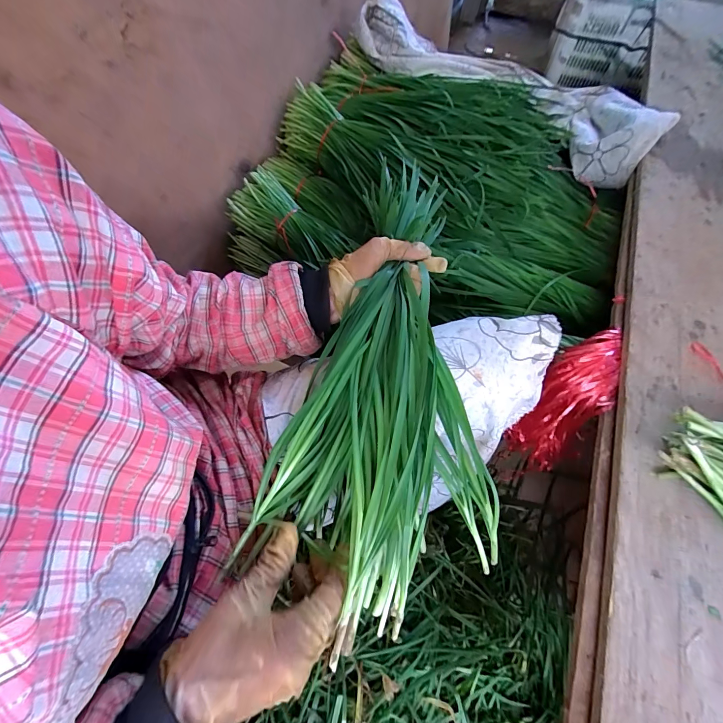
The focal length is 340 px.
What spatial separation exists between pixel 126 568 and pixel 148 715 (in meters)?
0.073

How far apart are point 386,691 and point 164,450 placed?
43.8 cm

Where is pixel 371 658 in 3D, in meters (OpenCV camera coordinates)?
(0.012, 0.389, 0.452)

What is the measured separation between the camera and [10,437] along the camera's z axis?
0.158 meters

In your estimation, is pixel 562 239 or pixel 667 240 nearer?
pixel 667 240

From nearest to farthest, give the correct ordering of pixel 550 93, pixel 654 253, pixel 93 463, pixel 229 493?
pixel 93 463 → pixel 229 493 → pixel 654 253 → pixel 550 93

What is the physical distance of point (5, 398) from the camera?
6.26 inches

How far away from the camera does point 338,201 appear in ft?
2.139

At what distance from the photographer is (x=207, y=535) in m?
0.282

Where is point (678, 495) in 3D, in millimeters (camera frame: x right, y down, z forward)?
(306, 130, 344)

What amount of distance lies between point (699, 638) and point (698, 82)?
98.8 centimetres

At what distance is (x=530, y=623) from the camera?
0.587m

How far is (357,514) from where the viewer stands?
256 mm

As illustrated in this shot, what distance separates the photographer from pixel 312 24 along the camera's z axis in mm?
723

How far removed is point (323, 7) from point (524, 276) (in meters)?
0.704

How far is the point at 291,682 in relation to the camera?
203 mm

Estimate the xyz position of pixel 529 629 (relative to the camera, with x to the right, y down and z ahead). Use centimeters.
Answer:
(27.8, 44.5, 58.2)

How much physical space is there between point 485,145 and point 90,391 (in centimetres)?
66.2

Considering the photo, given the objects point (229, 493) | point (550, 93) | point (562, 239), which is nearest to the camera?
point (229, 493)

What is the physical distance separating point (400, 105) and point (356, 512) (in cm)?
70.5

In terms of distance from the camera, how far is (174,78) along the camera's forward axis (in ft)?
1.579

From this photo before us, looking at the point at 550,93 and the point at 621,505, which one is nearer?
the point at 621,505
